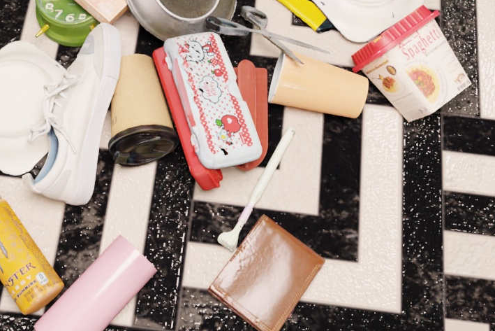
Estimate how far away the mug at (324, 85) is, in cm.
87.8
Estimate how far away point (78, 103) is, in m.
0.79
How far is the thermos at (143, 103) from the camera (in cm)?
85.1
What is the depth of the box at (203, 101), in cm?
83.1
